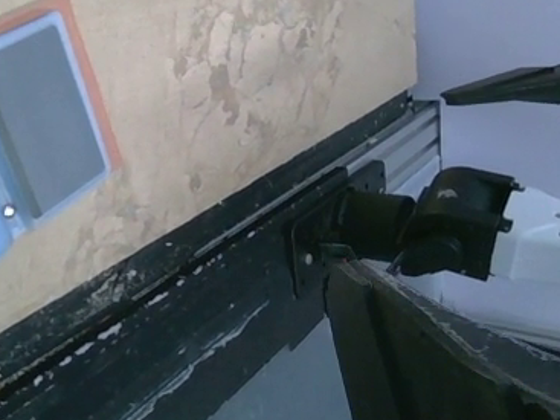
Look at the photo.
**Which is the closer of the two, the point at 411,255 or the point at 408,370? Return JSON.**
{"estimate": "point at 408,370"}

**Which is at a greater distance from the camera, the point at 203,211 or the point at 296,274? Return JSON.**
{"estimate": "point at 296,274"}

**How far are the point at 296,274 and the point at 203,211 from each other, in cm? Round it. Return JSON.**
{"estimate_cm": 14}

